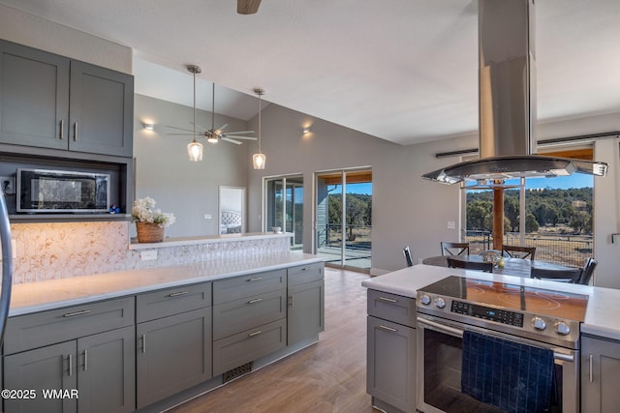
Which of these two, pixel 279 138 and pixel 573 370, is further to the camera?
pixel 279 138

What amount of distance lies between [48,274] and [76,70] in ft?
4.79

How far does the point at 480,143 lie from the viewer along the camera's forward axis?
6.41 feet

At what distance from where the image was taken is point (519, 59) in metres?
1.82

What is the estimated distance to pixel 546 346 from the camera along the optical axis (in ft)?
4.63

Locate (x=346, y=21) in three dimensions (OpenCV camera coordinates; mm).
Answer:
(249, -1267, 2045)

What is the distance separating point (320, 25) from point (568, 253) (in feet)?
15.5

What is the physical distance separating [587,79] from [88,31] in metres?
4.39

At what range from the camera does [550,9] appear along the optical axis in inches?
74.5

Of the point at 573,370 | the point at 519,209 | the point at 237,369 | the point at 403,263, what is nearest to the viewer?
the point at 573,370

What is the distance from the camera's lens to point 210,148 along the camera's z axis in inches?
305

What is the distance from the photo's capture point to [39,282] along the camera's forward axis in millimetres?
2062

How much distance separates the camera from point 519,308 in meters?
1.55

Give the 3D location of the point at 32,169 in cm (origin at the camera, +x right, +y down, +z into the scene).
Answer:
(-183, -24, 197)

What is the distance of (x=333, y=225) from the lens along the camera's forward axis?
23.5ft

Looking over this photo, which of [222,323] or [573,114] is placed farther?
[573,114]

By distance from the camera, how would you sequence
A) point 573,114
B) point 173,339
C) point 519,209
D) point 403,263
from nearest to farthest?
point 173,339, point 573,114, point 519,209, point 403,263

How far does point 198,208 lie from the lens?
7477mm

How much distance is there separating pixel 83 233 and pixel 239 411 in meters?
1.77

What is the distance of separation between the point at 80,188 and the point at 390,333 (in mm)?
2398

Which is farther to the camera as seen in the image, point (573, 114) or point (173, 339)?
point (573, 114)

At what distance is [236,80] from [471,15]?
6.85ft

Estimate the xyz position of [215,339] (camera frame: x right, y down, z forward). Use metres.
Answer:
(-0.72, 1.03, 2.29)
